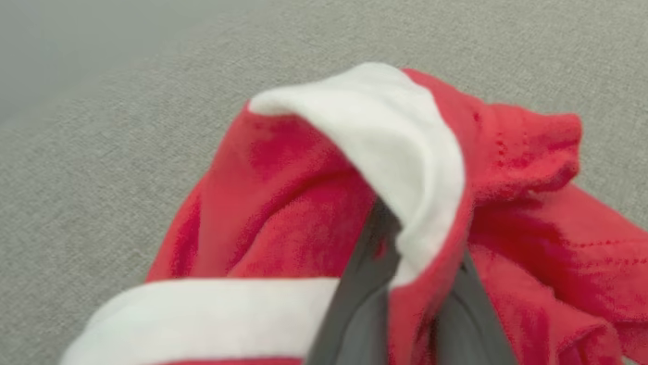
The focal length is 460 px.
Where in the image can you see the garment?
(248, 231)

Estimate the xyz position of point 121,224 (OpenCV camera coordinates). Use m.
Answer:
(-0.081, 0.017, 0.198)

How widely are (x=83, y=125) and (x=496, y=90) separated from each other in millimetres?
225

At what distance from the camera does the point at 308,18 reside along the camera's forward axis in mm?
325

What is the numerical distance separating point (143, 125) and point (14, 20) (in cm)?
36.8

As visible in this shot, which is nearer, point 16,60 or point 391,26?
point 391,26

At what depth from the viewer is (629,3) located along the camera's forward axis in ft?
1.01

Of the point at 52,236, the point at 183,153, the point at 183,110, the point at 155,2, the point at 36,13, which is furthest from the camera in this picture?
the point at 155,2

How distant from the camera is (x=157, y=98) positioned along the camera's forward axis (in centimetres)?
27.0

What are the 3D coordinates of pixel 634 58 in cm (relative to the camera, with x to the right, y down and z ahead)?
(19.3, -7.8, 25.4)

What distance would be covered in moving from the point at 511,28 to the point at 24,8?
1.610 feet

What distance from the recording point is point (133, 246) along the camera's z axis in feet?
0.62

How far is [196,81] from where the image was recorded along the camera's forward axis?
0.28 m

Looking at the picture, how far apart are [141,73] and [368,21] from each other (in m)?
0.15

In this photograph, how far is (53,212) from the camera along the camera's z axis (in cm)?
20.9

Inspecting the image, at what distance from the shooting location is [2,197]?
0.732ft

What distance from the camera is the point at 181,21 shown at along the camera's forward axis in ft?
2.10

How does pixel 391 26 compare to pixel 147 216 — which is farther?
pixel 391 26
